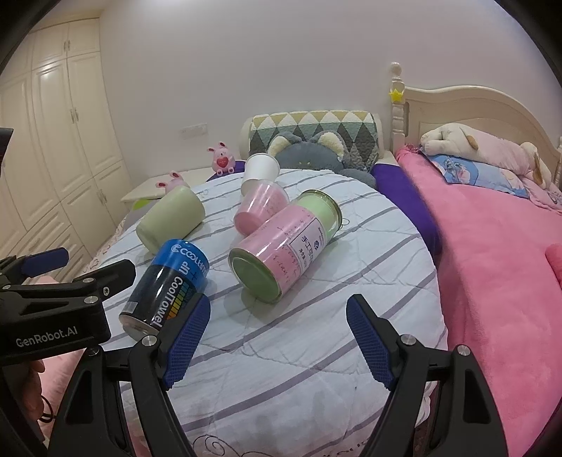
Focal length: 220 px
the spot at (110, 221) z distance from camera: 154 centimeters.
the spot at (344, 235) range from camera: 28 centimeters.
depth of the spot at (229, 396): 14 centimeters.
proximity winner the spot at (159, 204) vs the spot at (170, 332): The spot at (170, 332).
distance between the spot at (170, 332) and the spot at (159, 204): 27 centimeters.
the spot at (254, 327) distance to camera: 19 centimeters.
